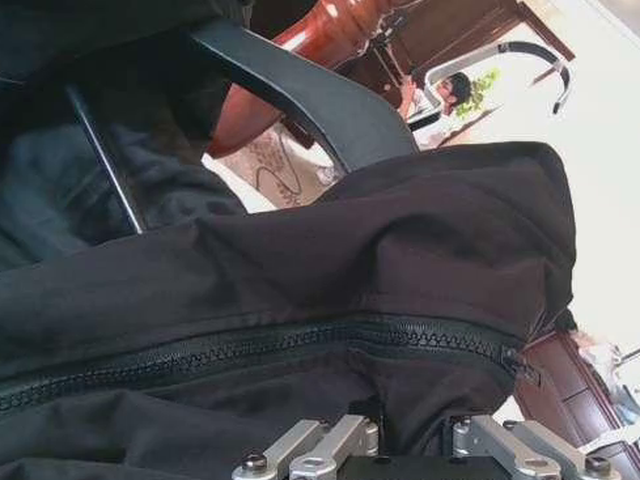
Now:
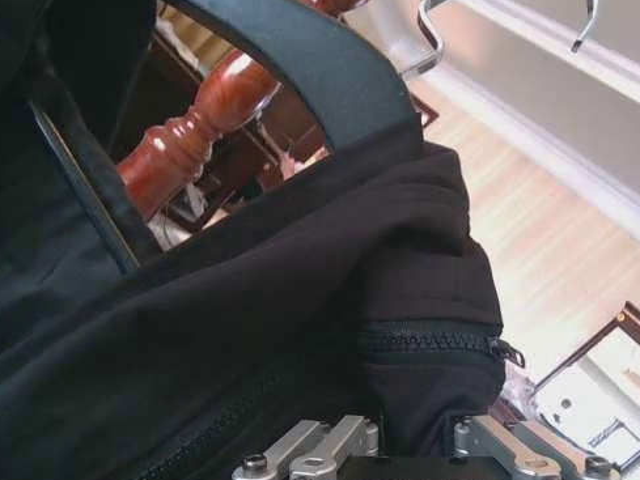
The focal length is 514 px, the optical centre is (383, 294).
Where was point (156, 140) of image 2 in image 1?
[329, 6]
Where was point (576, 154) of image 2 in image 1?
out of view
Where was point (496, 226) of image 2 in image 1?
[615, 187]
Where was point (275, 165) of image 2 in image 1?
[396, 86]
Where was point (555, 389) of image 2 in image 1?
[638, 367]
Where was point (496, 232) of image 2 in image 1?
[614, 192]
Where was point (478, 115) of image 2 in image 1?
[620, 63]
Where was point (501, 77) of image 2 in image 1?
out of view
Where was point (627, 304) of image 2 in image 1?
out of view
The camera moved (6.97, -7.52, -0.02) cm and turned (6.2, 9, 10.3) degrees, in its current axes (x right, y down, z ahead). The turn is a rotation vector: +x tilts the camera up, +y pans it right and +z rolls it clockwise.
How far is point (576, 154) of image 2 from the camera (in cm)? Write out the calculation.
In image 1: out of view, so can't triangulate
Estimated depth ≈ 384.3 cm
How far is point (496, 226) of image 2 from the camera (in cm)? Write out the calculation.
In image 1: (615, 187)
Lens distortion: small
Without the rotation = (615, 187) rotated by (-6.2, -9, -10.3) degrees = (504, 218)
Shift in x = 504 − 496 = 8 px, too small to triangulate
Estimated depth ≈ 395.8 cm
